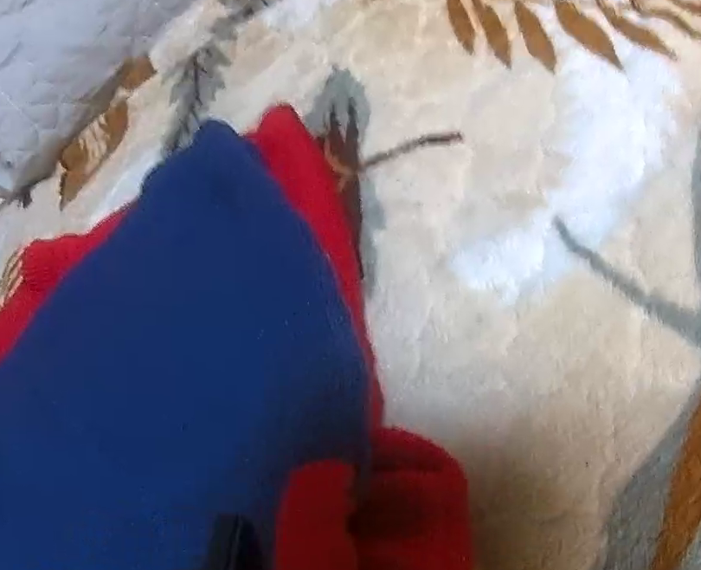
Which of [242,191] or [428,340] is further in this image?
[242,191]

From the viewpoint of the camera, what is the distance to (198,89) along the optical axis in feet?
1.031

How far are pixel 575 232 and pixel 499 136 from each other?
4.9cm

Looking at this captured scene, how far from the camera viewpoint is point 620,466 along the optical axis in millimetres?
100

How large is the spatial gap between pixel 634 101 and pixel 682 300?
2.88 inches

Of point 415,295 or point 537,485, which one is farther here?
point 415,295

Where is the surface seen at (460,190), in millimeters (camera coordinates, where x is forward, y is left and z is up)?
(166, -35, 31)

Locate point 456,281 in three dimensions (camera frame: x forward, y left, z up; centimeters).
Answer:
(14.9, -3.0, 0.1)

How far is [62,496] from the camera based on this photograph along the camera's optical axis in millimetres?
161

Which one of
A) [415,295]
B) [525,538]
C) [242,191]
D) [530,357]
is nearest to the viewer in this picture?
[525,538]

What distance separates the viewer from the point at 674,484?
0.091 metres

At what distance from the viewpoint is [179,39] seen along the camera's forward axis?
33.9 centimetres

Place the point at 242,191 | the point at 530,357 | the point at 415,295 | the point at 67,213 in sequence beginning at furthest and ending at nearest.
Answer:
the point at 67,213 > the point at 242,191 > the point at 415,295 > the point at 530,357

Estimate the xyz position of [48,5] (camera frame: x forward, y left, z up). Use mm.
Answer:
(340, 229, 242)

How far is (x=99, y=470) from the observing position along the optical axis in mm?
157

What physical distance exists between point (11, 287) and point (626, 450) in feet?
1.325

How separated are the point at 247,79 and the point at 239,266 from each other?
16.9 cm

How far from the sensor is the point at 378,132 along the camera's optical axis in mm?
202

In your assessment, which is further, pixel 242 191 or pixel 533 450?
pixel 242 191

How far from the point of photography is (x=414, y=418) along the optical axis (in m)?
0.133

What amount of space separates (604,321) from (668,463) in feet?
0.123

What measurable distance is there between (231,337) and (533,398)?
0.085m

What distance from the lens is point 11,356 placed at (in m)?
0.251
